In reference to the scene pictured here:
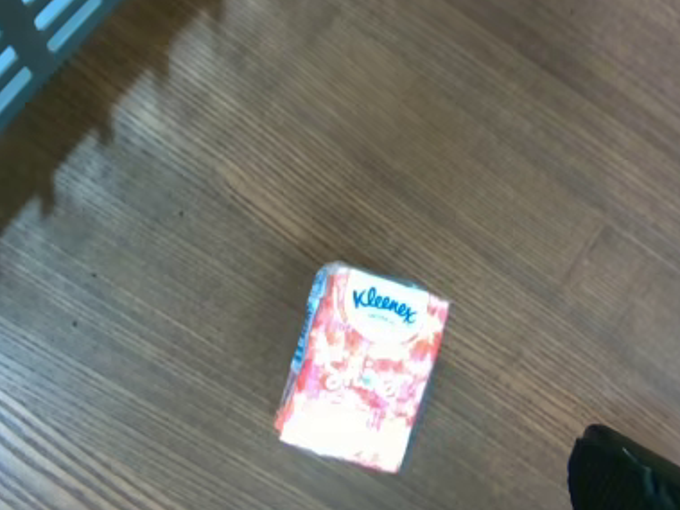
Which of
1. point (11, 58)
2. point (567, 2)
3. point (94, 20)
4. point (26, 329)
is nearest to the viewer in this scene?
point (11, 58)

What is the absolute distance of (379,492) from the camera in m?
0.266

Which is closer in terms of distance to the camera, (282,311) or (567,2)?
(282,311)

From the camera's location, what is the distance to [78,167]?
0.789 ft

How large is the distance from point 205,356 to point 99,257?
0.062m

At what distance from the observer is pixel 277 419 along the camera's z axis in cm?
25.0

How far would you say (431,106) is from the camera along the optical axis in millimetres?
278

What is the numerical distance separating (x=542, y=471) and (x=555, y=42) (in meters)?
0.207

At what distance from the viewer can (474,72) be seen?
0.284 metres

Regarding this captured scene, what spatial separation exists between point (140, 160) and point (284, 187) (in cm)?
6.4

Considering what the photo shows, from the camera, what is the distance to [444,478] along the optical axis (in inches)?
10.75

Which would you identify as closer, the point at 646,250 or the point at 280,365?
the point at 280,365

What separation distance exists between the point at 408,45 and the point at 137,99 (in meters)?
0.128

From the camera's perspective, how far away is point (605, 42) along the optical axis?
30.1cm

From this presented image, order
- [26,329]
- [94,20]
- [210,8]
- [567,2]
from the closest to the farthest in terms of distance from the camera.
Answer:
[94,20]
[26,329]
[210,8]
[567,2]

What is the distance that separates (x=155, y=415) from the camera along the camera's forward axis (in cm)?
24.5

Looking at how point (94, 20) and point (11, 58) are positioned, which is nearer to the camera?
point (11, 58)

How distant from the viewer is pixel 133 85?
0.247 m

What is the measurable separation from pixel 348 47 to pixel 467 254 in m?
0.111

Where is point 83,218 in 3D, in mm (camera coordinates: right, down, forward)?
(-110, -16, 240)

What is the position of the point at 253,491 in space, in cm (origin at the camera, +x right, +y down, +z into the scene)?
(-3.8, 10.4, 25.3)

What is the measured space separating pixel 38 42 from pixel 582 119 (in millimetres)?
245

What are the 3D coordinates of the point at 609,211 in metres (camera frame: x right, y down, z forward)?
(0.131, -0.022, 0.297)
